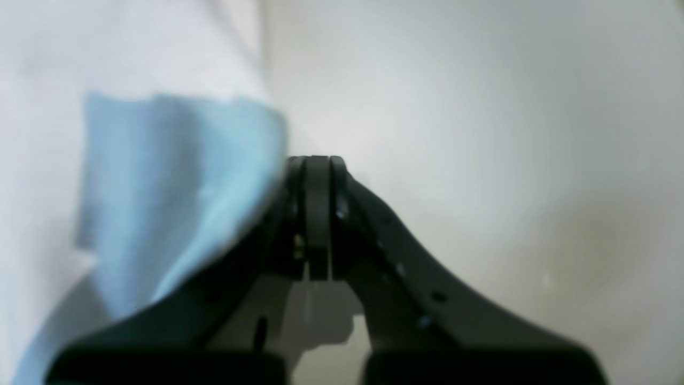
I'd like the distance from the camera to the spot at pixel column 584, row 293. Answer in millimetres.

144 millimetres

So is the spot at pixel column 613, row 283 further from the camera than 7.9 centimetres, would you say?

yes

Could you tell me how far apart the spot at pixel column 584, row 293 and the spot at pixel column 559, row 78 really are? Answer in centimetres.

10.5 centimetres

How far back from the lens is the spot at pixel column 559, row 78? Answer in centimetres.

12.2 centimetres

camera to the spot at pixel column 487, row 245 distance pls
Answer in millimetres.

130 millimetres

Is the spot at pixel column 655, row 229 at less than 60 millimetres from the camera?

no

